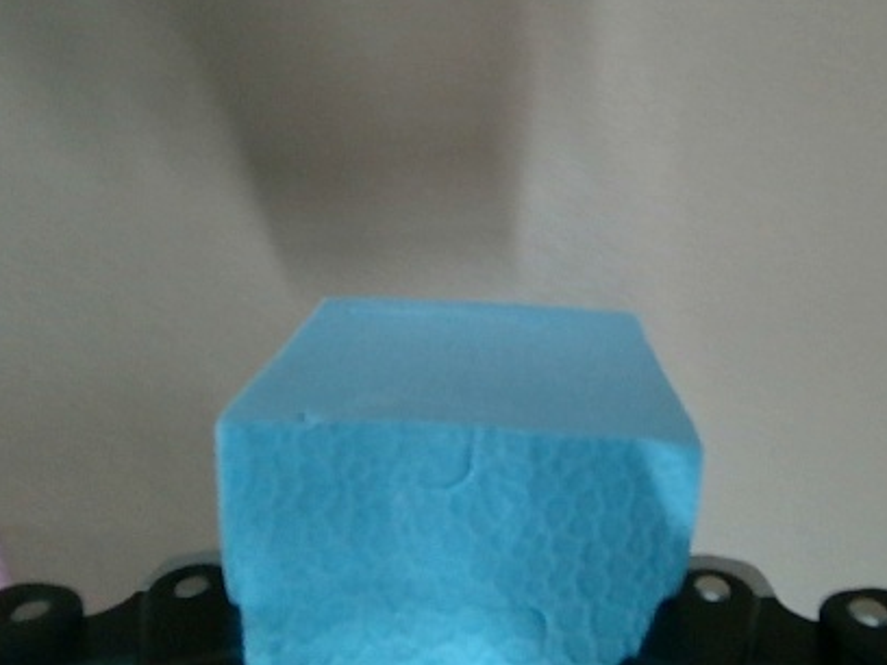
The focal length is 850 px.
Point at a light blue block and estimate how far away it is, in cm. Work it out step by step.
Location: (459, 483)
Edges: (222, 517), (692, 517)
Size in pixels = 692 − 222 = 470 px
Actual size ≈ 5.8 cm
Distance from the camera = focal length × actual size ÷ size in pixels = 850 × 5.8 ÷ 470 = 10.5 cm
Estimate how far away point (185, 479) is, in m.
0.24
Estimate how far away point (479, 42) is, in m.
0.20
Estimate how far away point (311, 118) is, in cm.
20.5
